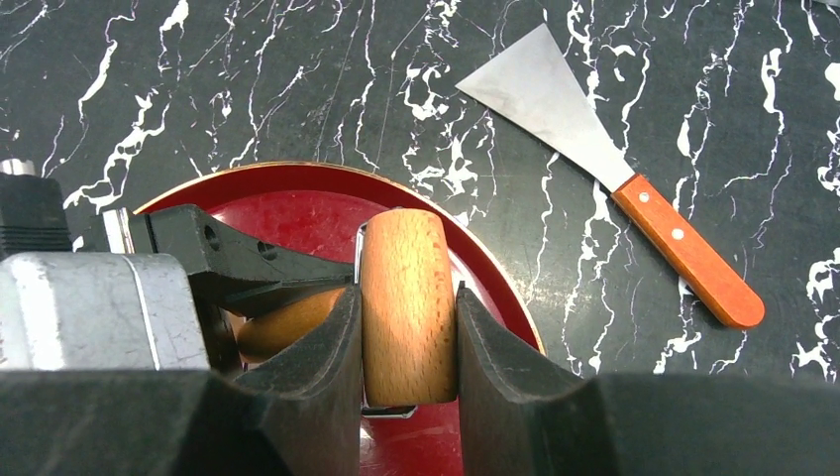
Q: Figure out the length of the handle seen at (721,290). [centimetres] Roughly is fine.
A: 11
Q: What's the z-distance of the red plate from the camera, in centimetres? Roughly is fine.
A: 28
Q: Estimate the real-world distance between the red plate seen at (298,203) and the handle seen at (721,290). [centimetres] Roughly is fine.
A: 27
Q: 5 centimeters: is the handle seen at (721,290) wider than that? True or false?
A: False.
